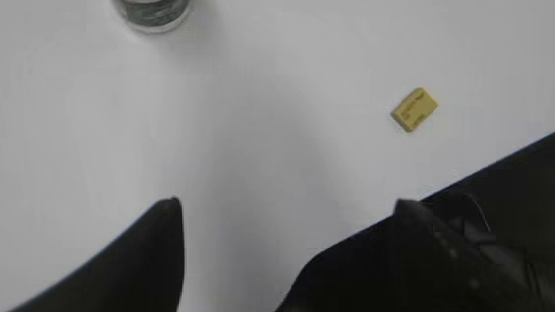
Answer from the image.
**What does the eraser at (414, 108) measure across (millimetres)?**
about 23 millimetres

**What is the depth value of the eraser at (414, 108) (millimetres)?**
about 386 millimetres

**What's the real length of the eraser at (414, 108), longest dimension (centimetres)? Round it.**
about 3 centimetres

